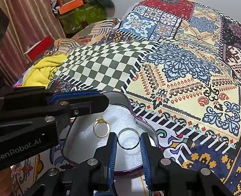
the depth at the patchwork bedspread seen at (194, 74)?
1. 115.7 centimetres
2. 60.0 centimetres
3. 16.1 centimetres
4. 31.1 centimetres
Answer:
3.
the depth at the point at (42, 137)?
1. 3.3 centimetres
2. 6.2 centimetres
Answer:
2.
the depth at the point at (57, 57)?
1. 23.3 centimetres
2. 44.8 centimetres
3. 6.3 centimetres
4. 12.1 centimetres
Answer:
2.
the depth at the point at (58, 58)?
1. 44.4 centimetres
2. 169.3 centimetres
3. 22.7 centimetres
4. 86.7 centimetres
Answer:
1.
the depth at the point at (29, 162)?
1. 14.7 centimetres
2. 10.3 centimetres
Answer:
1.
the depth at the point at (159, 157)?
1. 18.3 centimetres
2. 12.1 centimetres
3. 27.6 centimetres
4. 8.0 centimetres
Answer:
4.
